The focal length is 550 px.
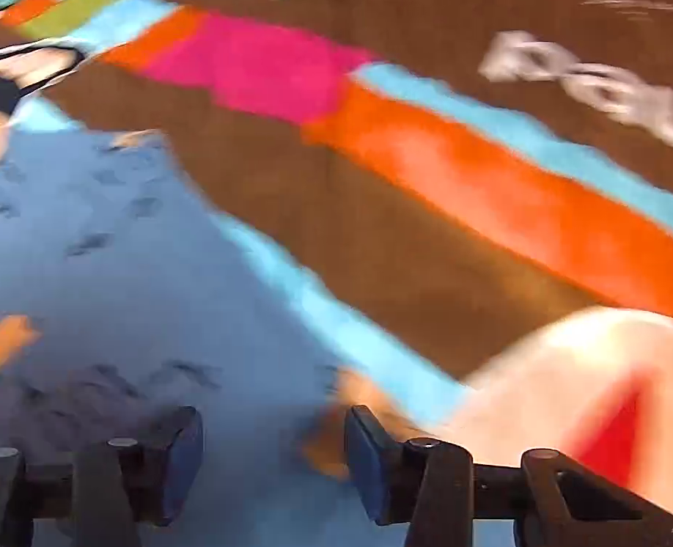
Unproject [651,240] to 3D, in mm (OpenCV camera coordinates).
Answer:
(147, -16, 224)

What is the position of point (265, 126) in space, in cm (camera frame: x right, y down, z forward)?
(-3.8, -8.0, 28.8)

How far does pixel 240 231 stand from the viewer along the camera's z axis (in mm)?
233

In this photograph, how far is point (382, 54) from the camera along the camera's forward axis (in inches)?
13.26

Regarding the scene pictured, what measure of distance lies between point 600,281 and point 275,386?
139mm

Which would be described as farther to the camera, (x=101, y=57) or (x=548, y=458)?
(x=101, y=57)

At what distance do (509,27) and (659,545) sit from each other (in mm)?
387

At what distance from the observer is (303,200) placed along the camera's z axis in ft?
0.815

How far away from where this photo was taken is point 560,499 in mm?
73

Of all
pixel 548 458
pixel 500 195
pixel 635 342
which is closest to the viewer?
pixel 548 458

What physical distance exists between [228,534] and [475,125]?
0.234 m

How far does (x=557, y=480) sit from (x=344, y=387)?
0.346 ft

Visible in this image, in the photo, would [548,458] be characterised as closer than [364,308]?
Yes

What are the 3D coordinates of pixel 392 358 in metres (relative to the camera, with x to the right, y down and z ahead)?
(0.020, 0.030, 0.194)

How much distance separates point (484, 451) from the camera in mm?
169

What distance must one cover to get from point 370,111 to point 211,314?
15.3 cm

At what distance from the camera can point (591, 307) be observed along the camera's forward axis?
0.204m

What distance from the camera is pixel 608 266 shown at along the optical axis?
0.712ft

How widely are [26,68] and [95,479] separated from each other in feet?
1.300

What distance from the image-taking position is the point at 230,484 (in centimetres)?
16.1

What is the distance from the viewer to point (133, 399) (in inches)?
7.07

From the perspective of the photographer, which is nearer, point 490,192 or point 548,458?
point 548,458

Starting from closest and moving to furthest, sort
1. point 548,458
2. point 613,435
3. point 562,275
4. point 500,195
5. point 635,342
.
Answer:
point 548,458
point 613,435
point 635,342
point 562,275
point 500,195
